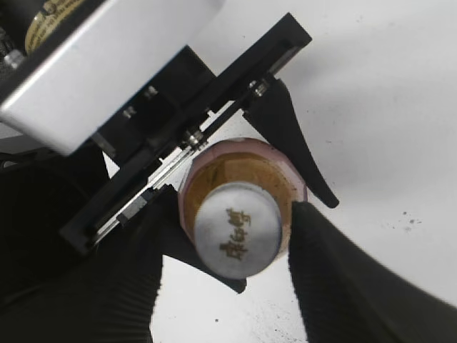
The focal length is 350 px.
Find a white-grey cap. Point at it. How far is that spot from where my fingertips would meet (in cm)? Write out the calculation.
Where the fingertips would meet: pixel (227, 231), depth ≈ 12.1 cm
White-grey cap: pixel (238, 232), depth ≈ 11.4 cm
Forward = object depth - fingertip depth = 11.4 - 12.1 = -0.7 cm
Right of the fingertips ≈ 0.4 cm
Down from the fingertips ≈ -0.1 cm
Total distance = sqrt(forward^2 + right^2 + down^2) = sqrt((-0.7)^2 + 0.4^2 + (-0.1)^2) = 0.8 cm
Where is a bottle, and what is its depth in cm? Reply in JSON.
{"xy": [240, 187], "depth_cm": 11.7}
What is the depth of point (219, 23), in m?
0.321
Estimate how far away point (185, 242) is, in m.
0.171
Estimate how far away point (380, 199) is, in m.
0.313
